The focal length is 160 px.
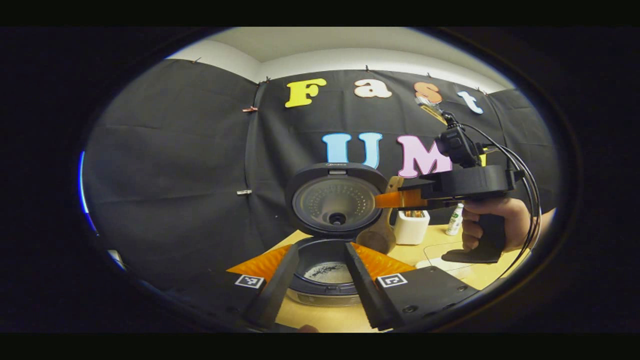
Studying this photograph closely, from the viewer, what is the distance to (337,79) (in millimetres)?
805

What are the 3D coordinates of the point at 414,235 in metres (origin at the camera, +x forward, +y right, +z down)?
(0.521, 0.374, 0.245)

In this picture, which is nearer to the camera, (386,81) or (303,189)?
(303,189)

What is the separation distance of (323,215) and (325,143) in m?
0.583

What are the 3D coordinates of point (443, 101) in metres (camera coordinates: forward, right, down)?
(0.624, 0.736, -0.542)

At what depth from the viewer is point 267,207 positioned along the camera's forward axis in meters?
0.996

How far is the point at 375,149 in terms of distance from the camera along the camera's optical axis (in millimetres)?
814

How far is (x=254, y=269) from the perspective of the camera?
0.296 ft

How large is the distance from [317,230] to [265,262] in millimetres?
311

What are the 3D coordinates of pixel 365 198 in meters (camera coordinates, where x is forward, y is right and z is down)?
(0.351, 0.103, 0.045)

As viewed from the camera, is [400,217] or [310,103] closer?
[400,217]

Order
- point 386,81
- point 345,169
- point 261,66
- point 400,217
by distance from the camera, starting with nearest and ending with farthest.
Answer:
point 345,169
point 400,217
point 386,81
point 261,66

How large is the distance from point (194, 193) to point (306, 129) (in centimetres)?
76.9

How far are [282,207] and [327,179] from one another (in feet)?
2.429

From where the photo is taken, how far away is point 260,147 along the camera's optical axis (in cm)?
96.7

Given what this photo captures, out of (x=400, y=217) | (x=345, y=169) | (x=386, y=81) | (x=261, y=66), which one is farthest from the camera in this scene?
(x=261, y=66)

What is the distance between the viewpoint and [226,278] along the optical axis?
0.210 feet

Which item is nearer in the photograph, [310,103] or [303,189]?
[303,189]

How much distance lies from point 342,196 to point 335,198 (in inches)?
0.72

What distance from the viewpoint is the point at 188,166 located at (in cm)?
64.0

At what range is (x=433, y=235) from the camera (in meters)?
0.584

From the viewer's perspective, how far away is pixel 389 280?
0.067m

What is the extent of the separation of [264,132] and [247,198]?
50.9 centimetres
